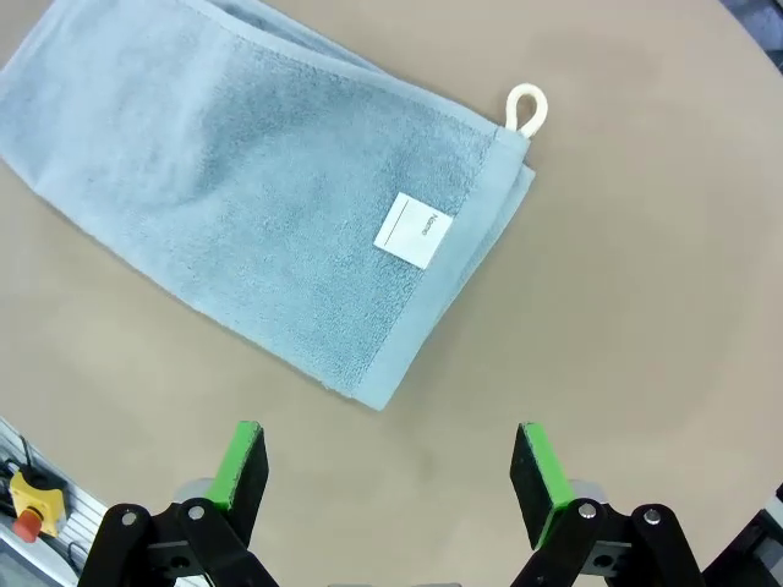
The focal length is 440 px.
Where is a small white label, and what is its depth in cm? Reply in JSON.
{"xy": [414, 226], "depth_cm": 23.5}
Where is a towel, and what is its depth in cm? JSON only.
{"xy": [316, 201], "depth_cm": 23.2}
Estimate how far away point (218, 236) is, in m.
0.236
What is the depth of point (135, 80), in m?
0.211
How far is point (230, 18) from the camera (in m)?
0.203
